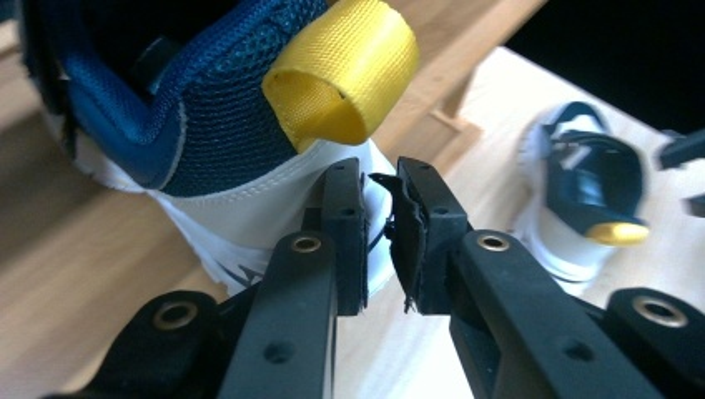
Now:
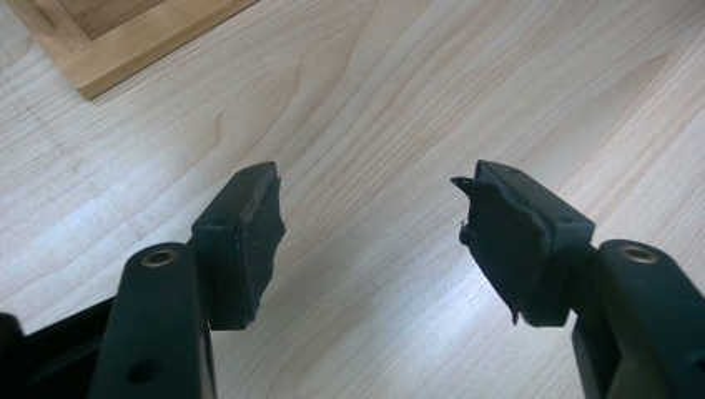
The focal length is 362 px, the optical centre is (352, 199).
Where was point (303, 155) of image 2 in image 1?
out of view
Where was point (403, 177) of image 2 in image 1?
out of view
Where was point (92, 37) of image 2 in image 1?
out of view
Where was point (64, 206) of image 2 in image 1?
out of view
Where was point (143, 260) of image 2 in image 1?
on the gripper
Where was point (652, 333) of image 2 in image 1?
on the gripper
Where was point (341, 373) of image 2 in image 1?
out of view
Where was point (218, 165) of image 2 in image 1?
out of view
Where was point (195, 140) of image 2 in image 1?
out of view
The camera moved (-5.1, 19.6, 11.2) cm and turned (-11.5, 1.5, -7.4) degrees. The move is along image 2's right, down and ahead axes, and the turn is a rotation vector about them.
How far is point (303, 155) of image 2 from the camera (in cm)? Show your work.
Same point in image 1: out of view, so can't triangulate
Depth by eye ≈ 18.5 cm
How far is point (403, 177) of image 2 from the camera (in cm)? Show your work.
Same point in image 1: out of view, so can't triangulate
Depth by eye ≈ 18.8 cm
